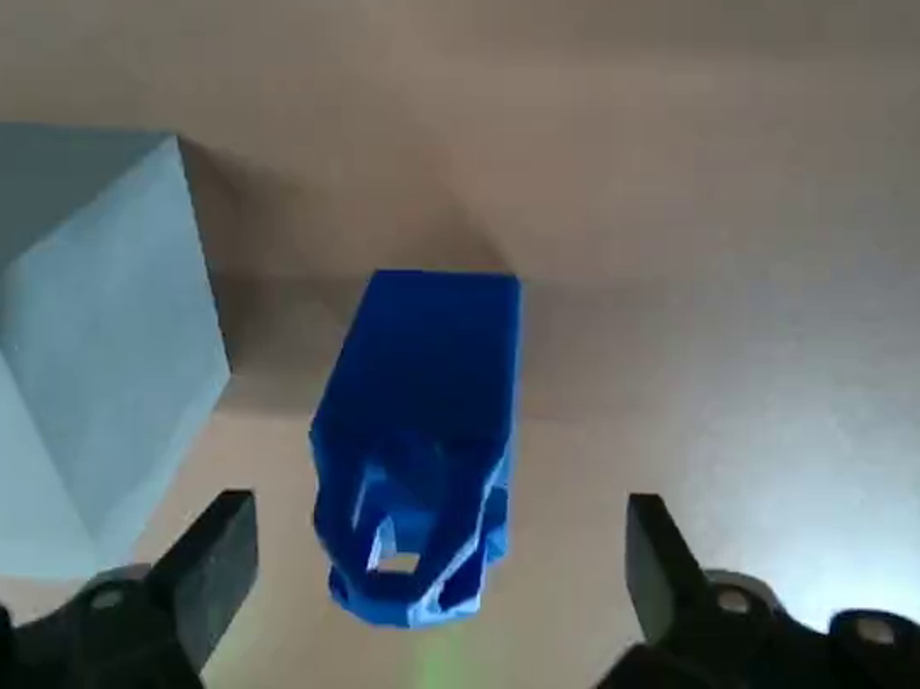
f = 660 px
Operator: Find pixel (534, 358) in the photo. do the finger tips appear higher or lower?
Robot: lower
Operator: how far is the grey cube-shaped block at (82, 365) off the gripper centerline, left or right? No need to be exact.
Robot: left by 3 inches
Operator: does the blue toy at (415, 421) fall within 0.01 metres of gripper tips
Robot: no
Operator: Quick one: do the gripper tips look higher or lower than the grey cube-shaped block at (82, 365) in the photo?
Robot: lower
